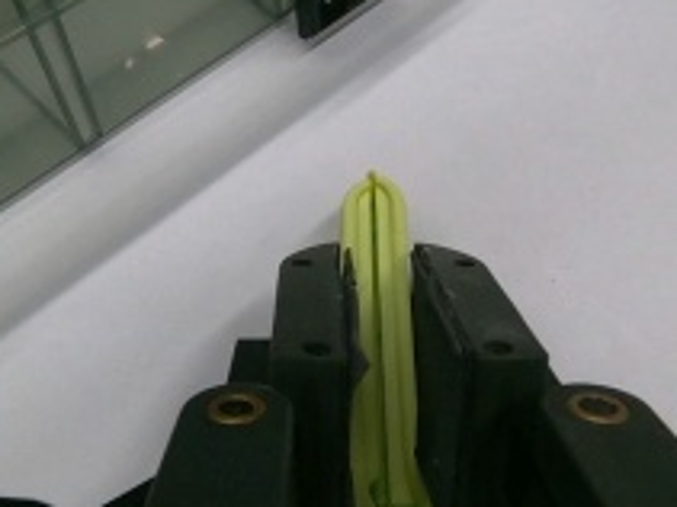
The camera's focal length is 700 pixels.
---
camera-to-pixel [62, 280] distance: 0.116 metres
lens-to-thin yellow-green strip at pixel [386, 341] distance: 0.094 metres
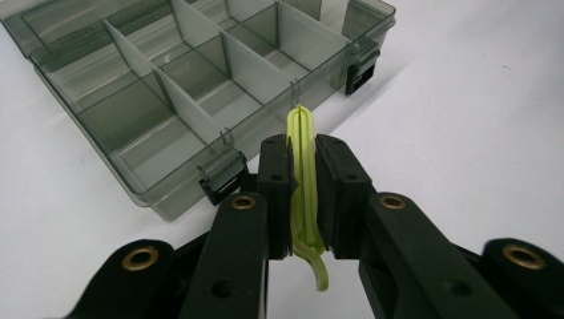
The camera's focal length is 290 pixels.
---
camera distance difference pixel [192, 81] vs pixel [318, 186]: 0.094 metres
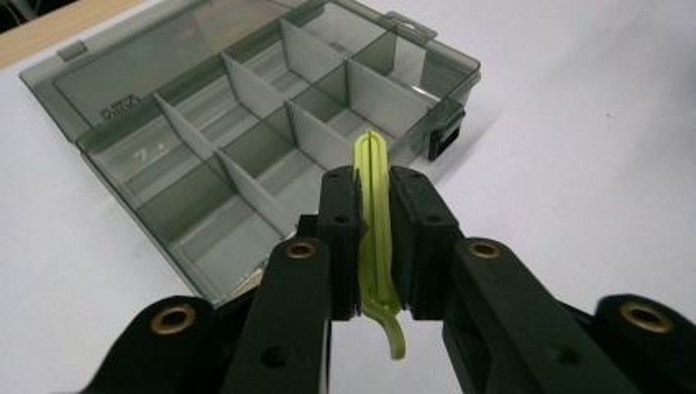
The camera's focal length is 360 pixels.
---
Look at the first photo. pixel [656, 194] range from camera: 0.131 metres
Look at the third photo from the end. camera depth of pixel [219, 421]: 0.066 metres
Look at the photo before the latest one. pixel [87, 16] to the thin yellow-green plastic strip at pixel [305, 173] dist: 0.266 metres
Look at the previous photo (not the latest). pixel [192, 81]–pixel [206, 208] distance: 0.083 metres
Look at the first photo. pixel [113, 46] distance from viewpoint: 0.116 metres
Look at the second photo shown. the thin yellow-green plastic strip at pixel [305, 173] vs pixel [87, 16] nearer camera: the thin yellow-green plastic strip at pixel [305, 173]
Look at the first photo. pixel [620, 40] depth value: 0.151 metres
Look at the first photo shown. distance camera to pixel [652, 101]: 0.142 metres
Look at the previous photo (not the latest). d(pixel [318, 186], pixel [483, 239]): 0.120 metres
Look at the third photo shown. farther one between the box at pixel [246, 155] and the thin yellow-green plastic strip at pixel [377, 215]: the box
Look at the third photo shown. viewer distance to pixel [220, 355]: 0.063 metres
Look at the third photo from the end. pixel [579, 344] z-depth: 0.114 metres
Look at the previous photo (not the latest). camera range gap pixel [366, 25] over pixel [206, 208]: 0.050 metres
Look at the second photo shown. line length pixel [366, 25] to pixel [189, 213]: 0.180 metres
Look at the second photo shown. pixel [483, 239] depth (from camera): 0.153 metres
